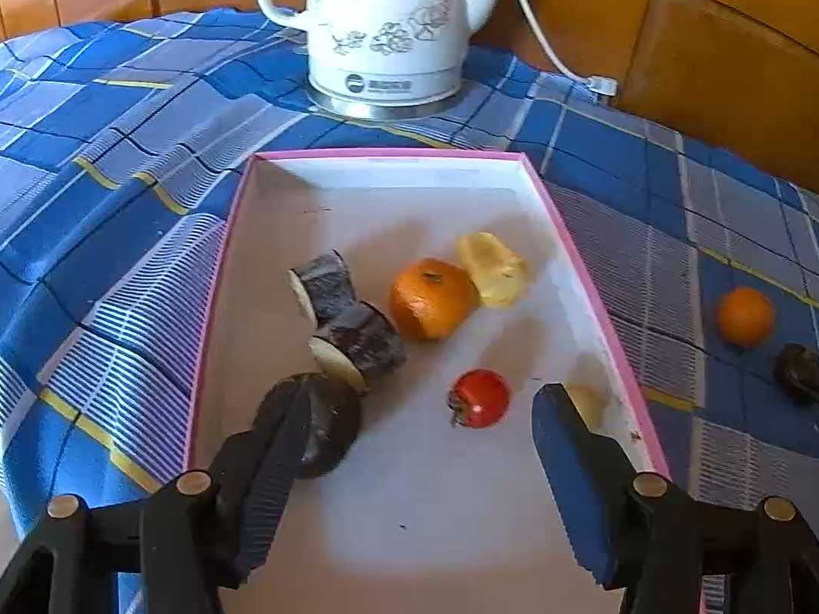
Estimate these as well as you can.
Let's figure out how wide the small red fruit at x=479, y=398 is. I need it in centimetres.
2.7 centimetres
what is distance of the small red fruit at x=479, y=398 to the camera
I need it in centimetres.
19.0 centimetres
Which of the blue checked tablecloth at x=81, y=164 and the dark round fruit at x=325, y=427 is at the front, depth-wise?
The dark round fruit
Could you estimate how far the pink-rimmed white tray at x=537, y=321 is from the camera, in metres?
0.250 metres
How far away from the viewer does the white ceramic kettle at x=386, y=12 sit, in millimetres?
334 millimetres
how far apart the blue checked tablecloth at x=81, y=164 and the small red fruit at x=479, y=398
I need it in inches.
13.7 inches
